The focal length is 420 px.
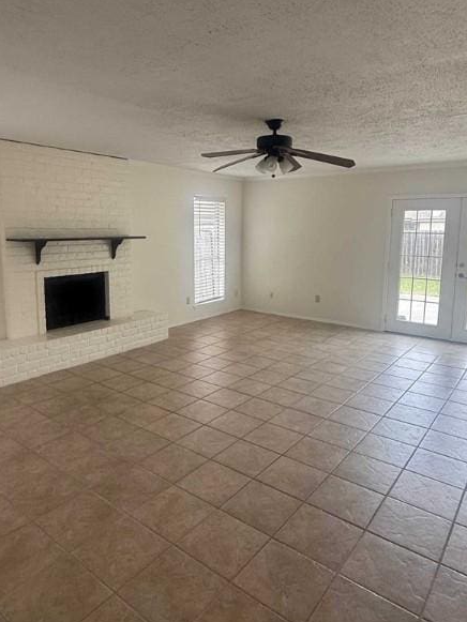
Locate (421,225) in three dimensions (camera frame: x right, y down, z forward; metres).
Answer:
(2.70, -1.25, 6.03)

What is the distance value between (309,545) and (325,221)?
5.49 metres

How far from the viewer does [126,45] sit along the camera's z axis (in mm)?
1949

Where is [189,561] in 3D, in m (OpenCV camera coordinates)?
(-0.22, 1.22, 2.11)

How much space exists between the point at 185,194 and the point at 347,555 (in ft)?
17.9

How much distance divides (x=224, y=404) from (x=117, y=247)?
2.75m

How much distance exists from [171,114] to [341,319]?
478 cm

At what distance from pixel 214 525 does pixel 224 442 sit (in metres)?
0.86

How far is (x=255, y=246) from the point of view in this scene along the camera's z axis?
25.6 ft

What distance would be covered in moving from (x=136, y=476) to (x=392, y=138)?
12.4 ft

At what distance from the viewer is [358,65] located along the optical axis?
2236 millimetres

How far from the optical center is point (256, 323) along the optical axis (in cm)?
702

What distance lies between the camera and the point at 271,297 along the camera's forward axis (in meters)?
7.80

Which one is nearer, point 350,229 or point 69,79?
point 69,79

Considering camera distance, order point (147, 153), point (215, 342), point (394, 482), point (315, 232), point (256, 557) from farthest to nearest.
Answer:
point (315, 232), point (215, 342), point (147, 153), point (394, 482), point (256, 557)

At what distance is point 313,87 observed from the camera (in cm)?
257

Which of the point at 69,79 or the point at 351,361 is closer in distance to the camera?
the point at 69,79

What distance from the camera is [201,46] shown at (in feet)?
6.45

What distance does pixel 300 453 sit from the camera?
3070 millimetres

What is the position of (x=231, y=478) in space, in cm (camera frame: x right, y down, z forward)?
(-1, 107, 276)

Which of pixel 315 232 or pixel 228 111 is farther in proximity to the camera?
pixel 315 232

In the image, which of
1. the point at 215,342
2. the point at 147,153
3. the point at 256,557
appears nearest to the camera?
the point at 256,557

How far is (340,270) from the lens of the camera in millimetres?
6878
